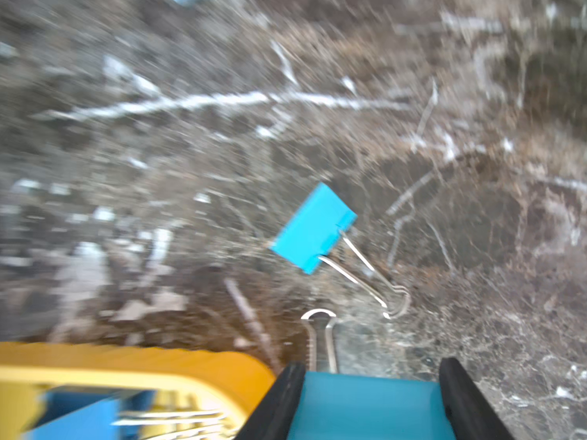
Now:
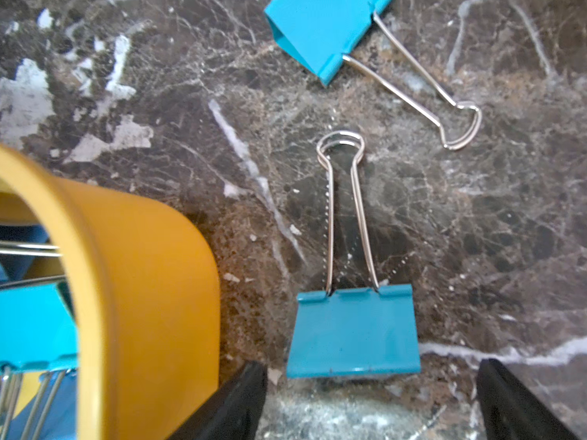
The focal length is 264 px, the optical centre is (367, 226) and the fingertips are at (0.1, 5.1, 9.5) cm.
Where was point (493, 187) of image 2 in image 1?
[418, 342]
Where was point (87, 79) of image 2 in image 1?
[132, 258]
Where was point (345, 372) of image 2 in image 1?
out of view
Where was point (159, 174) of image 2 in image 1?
[188, 330]
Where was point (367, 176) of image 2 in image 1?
[337, 333]
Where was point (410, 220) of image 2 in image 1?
[365, 364]
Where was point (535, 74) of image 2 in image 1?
[442, 268]
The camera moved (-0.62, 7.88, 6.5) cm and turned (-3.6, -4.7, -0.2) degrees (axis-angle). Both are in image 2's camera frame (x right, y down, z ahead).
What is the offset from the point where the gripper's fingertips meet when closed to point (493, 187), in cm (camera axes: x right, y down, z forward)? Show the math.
Match in image 1: (418, 342)
Lens distortion: small, but non-square pixels can throw off triangulation
Depth ≈ 11.7 cm
Right of the camera = (x − centre x) × depth / focal length = (493 − 367) × 11.7 / 264 = 5.6 cm
Down from the camera = (y − centre y) × depth / focal length = (187 − 226) × 11.7 / 264 = -1.7 cm
Offset = (right, down, depth) − fingertips = (5.6, -1.7, 11.7) − (0.1, 5.1, 9.5) = (5.5, -6.8, 2.2) cm
Between the fingers? no
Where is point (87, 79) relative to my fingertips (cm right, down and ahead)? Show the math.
Match in image 1: (132, 258)
Lens distortion: small
Without the rotation = (132, 258) rotated by (3.6, 4.7, 0.2) degrees = (169, 239)
Disparity in y = 239 − 79 = 160 px
Pixels from centre = 239 − 226 = 13 px
Depth = (focal length × move down − pixels from centre × move ahead) / disparity = (264 × 7.88 − 13 × 6.5) / 160 = (2080.32 − 84.5) / 160 = 1995.82 / 160 = 12.5 cm
Right of the camera ≈ -13.3 cm
Down from the camera ≈ -6.6 cm
Offset = (right, down, depth) − fingertips = (-13.3, -6.6, 12.5) − (0.1, 5.1, 9.5) = (-13.4, -11.7, 3.0) cm
Between the fingers? no
